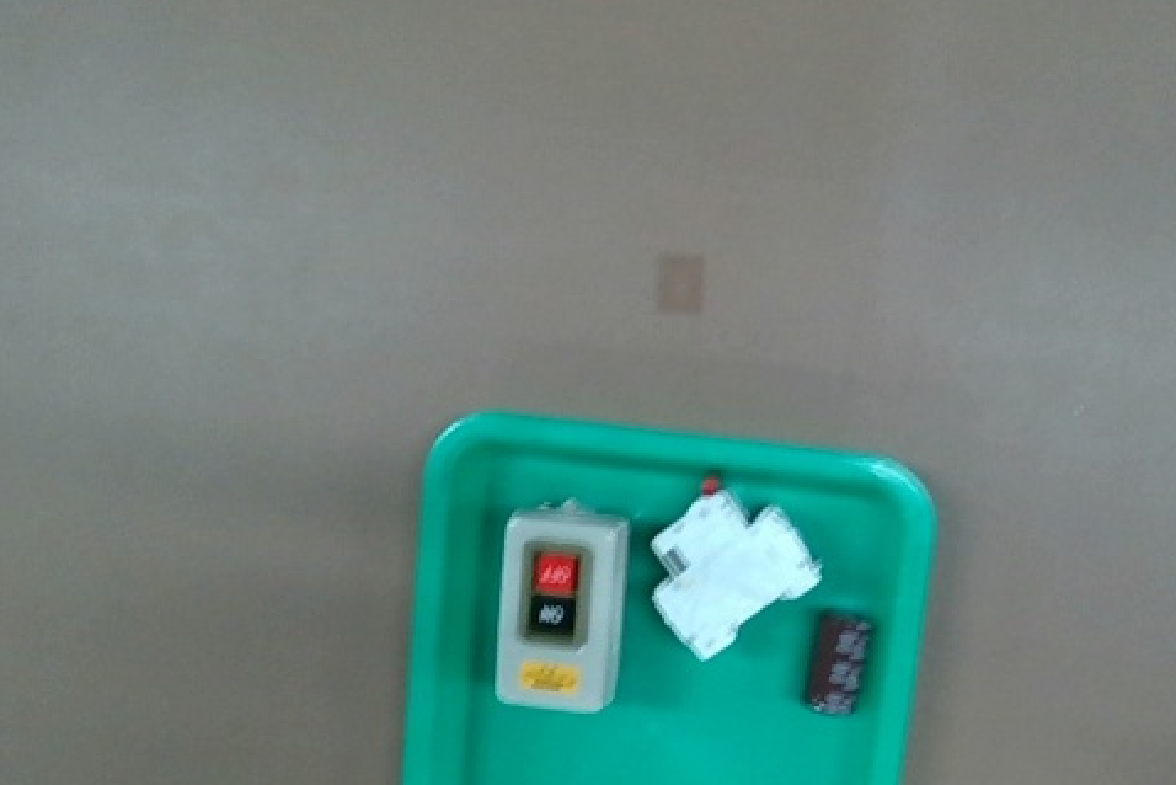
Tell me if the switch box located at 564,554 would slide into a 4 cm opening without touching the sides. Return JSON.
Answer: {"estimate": false}
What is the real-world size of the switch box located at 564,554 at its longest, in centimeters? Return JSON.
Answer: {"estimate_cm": 10.3}
